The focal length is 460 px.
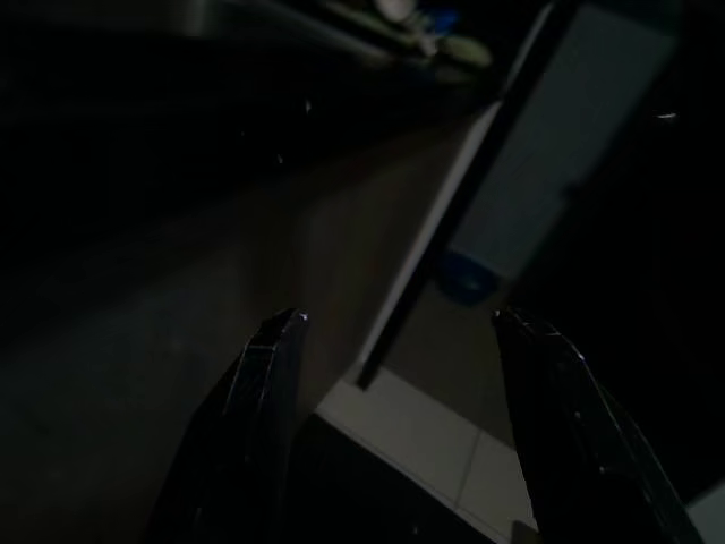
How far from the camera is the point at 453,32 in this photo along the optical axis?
0.831 meters

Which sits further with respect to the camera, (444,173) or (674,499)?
(444,173)

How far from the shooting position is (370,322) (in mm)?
1058

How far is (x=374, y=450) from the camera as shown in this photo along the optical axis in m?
1.044

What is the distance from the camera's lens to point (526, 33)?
0.868m

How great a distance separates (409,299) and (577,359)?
0.970m

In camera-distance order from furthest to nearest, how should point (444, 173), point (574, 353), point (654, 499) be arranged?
point (444, 173), point (574, 353), point (654, 499)

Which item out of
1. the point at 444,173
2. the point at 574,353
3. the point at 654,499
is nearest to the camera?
the point at 654,499

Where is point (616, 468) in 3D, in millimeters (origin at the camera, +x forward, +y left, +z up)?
(66, -36, -30)

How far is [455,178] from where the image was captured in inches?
37.89

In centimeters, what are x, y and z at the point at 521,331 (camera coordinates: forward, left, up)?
(9.7, -3.2, -1.4)

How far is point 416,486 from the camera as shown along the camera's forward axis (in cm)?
100.2

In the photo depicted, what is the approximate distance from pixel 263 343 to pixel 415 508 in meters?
0.999

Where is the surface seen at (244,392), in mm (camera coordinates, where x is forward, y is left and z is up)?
(79, 22, -22)

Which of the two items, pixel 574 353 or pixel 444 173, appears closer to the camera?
pixel 574 353

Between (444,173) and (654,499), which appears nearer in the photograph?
(654,499)

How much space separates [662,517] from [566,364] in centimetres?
2.7

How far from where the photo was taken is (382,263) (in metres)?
0.782

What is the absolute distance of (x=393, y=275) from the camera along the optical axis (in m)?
1.005

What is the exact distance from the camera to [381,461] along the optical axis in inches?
40.38

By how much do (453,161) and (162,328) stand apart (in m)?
0.754

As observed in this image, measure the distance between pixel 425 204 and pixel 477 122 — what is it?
0.205 m

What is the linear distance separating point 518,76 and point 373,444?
848 mm
